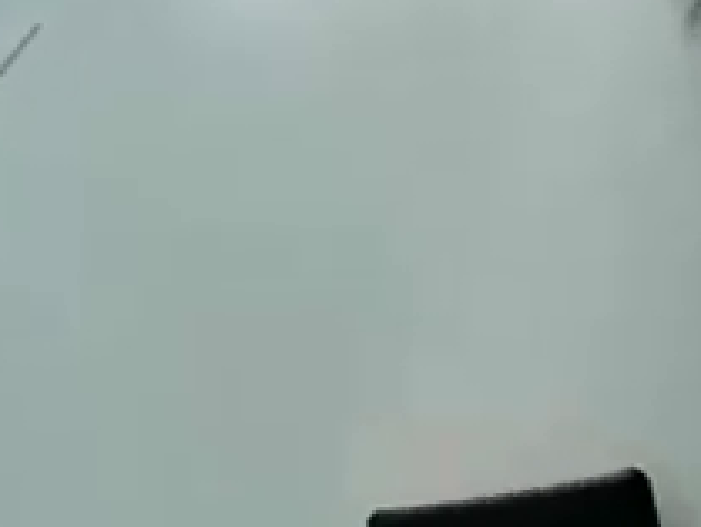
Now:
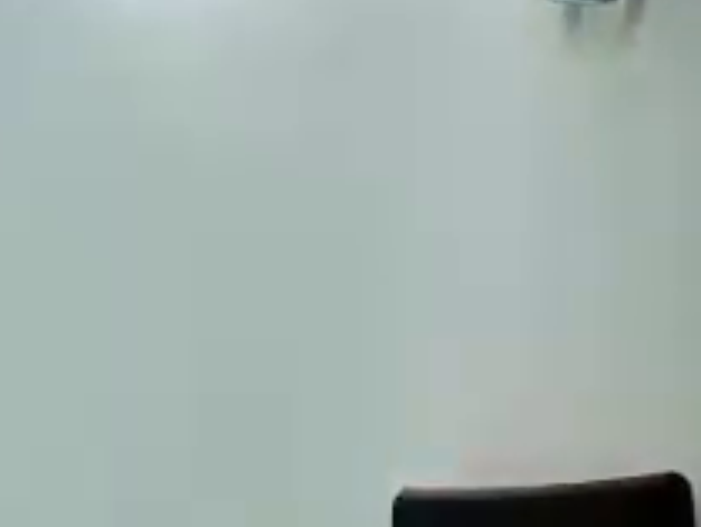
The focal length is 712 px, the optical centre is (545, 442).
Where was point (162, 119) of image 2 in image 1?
[250, 85]
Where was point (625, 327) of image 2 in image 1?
[689, 334]
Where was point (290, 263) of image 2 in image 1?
[368, 236]
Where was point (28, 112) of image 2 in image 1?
[111, 63]
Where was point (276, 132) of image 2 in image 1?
[365, 112]
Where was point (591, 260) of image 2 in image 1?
[663, 268]
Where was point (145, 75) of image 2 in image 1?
[236, 42]
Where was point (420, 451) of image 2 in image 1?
[481, 428]
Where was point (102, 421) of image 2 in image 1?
[159, 365]
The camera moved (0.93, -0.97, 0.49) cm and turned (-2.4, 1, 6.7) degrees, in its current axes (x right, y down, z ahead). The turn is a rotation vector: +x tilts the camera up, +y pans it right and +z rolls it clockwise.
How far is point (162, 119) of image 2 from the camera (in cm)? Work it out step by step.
In image 1: (250, 85)
Lens distortion: too large to triangulate
Depth by eye ≈ 19.3 cm
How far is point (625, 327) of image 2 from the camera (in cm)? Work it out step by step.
In image 1: (689, 334)
Lens distortion: small
Corrected for the turn = (689, 334) rotated by (2.4, -1, -6.7) degrees = (662, 288)
Parallax in y = 288 − 327 = -39 px
Pixels from centre = 288 − 442 = -154 px
Depth = (focal length × move down − pixels from centre × move ahead) / parallax = (712 × (-0.97) − (-154) × 0.49) / (-39) = (-690.64 − (-75.46)) / (-39) = -615.18 / (-39) = 15.8 cm
